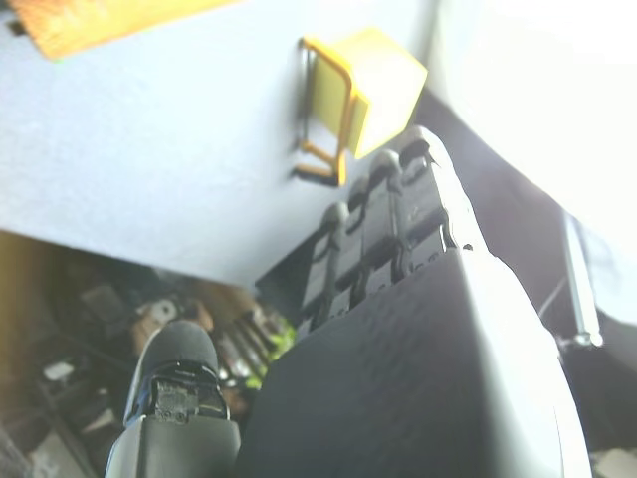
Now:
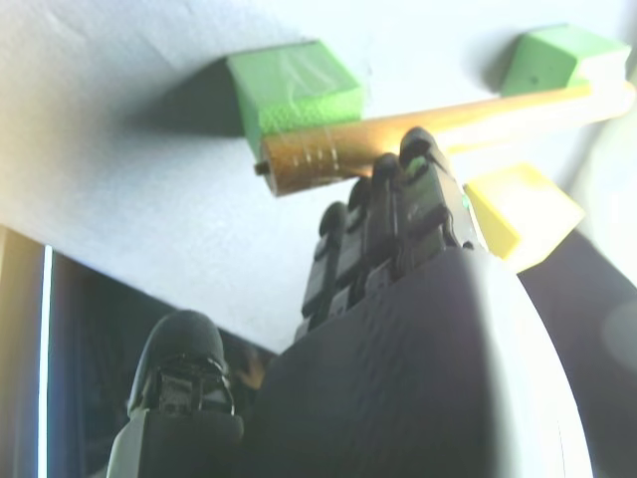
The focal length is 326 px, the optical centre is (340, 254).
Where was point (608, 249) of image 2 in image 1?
[462, 112]
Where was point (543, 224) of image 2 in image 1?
[390, 88]
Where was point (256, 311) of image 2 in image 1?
[130, 227]
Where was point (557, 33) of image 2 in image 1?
out of view
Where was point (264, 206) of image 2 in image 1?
[82, 98]
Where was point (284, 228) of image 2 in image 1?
[120, 124]
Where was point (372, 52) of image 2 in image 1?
out of view
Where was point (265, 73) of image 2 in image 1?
out of view
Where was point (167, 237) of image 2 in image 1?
out of view
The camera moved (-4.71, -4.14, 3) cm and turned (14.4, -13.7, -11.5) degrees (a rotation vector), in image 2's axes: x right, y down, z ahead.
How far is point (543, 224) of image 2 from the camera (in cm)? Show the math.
In image 1: (390, 88)
Lens distortion: small
With the camera's turn undone = (390, 88) rotated by (-14.4, 13.7, 11.5) degrees = (491, 193)
Parallax in x = 491 - 543 = -52 px
Pixels from centre = 491 - 340 = 151 px
Depth = (focal length * move right - pixels from centre * move ahead) / parallax = (326 * (-4.71) - 151 * 3) / (-52) = (-1535.46 - 453) / (-52) = -1988.46 / (-52) = 38.2 cm
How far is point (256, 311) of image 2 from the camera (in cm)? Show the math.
In image 1: (130, 227)
Lens distortion: small
With the camera's turn undone = (130, 227) rotated by (-14.4, 13.7, 11.5) degrees = (228, 278)
Parallax in y = 278 - 311 = -33 px
Pixels from centre = 278 - 254 = 24 px
Depth = (focal length * move down - pixels from centre * move ahead) / parallax = (326 * (-4.14) - 24 * 3) / (-33) = (-1349.64 - 72) / (-33) = -1421.64 / (-33) = 43.1 cm
